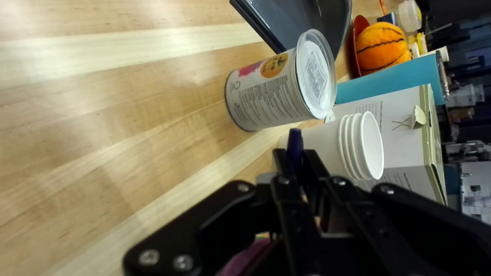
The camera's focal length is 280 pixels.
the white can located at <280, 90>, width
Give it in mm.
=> roughly 68 mm
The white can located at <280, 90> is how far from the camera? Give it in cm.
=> roughly 25.8 cm
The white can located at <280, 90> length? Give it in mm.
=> roughly 123 mm
